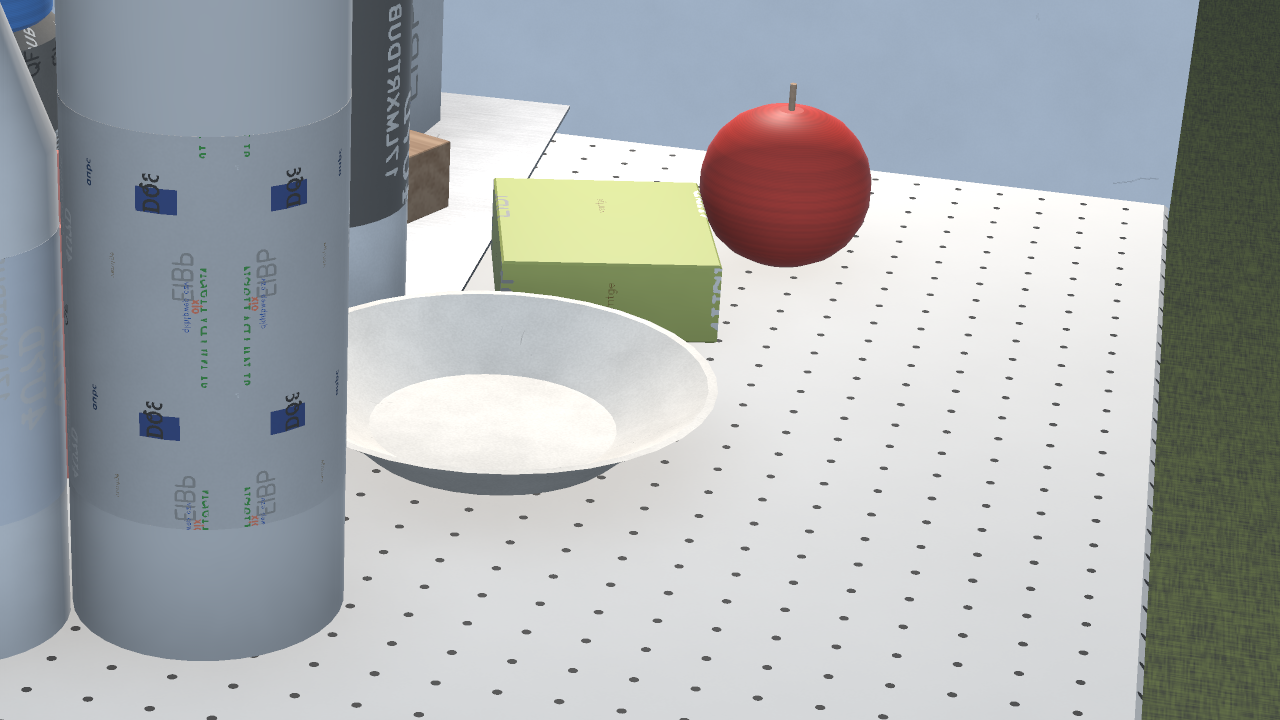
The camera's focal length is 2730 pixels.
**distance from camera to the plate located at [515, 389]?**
roughly 90.1 cm

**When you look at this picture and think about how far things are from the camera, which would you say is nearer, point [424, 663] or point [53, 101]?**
point [424, 663]

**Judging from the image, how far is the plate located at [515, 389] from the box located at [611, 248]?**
roughly 8.1 cm

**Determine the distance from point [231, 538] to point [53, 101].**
roughly 25.0 cm

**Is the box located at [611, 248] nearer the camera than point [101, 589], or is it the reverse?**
point [101, 589]

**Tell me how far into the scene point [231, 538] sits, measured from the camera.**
roughly 72.7 cm

